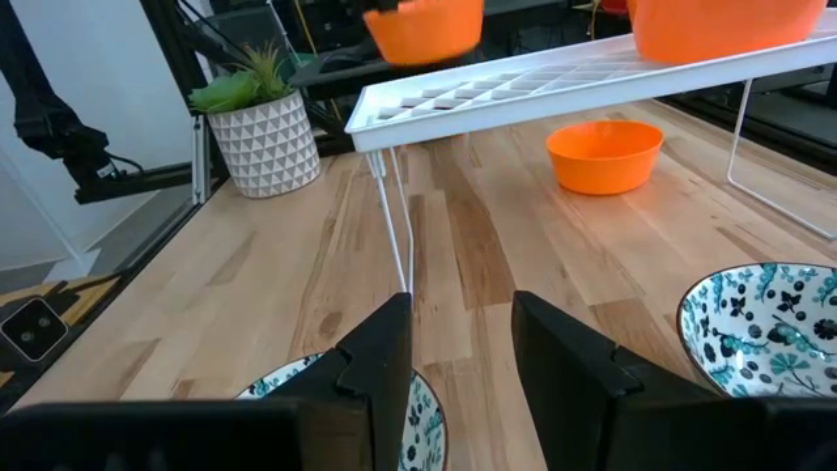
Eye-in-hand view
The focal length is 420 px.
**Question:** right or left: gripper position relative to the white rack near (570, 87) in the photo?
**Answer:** left

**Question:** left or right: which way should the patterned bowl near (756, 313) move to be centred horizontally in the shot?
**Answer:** left

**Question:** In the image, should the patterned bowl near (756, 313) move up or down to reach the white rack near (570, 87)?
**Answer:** up

